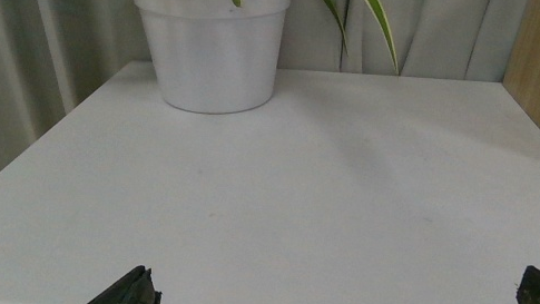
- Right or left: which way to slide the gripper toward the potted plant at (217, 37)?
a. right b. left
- b
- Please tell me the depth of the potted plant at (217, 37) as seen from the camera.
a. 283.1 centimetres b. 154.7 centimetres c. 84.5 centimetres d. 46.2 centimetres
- d
